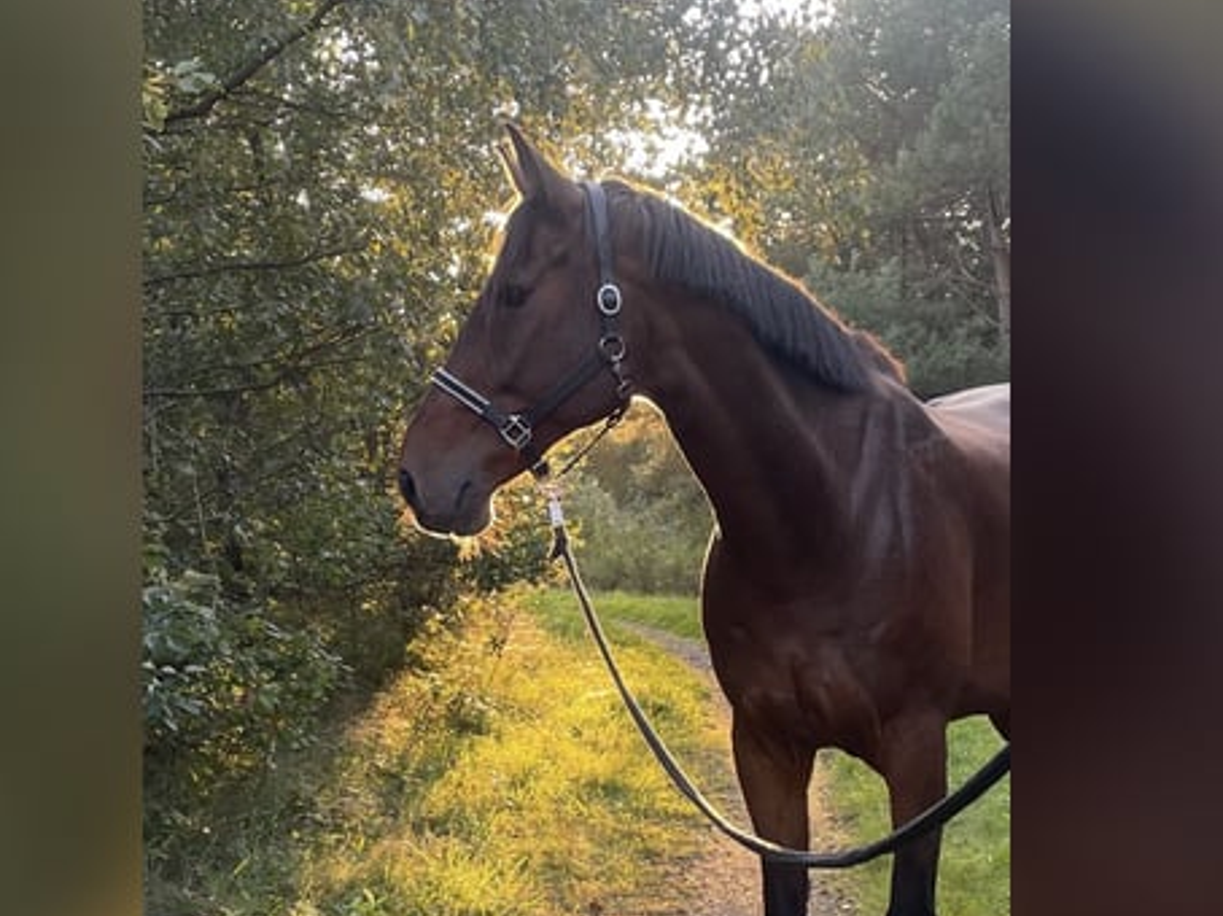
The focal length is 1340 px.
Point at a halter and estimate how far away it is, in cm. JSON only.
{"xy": [580, 373], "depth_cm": 258.6}
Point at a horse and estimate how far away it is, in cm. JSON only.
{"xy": [787, 545], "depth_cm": 277.2}
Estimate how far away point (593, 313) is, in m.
2.59
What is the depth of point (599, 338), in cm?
259.5
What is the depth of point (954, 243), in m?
2.60
